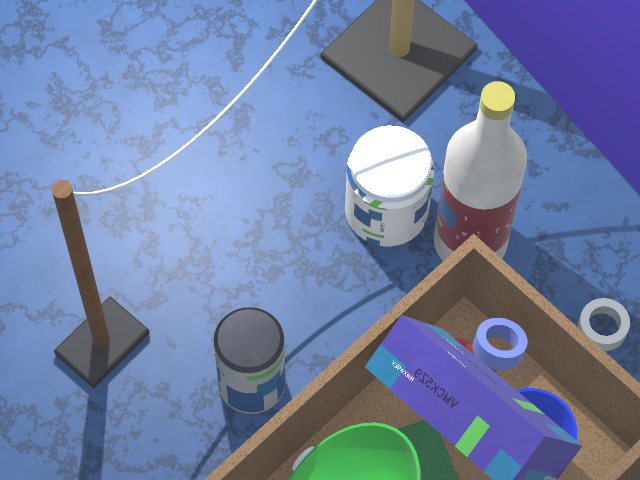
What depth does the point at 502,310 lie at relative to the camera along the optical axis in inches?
72.69

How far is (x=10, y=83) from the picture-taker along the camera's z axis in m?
2.002

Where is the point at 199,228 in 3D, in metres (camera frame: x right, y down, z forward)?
(-0.124, -0.012, 1.932)

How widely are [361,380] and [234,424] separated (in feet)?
0.437

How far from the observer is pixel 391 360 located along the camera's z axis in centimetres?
172.0

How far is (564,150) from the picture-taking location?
1974 mm

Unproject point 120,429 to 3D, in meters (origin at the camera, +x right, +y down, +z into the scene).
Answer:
(-0.196, 0.186, 1.840)

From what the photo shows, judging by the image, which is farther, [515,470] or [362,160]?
[362,160]

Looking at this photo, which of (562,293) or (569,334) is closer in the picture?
(569,334)

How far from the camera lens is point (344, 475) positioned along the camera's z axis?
1743mm

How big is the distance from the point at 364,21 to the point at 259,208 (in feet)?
0.799

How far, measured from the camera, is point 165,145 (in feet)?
6.472

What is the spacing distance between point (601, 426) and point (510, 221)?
22.0 centimetres

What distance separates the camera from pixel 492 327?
180.6cm

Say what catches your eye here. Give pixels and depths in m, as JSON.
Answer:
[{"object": "bottle", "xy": [482, 177], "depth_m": 1.733}]

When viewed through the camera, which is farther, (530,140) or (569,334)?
(530,140)

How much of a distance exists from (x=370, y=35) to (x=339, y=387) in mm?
429

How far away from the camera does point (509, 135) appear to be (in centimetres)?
171.5
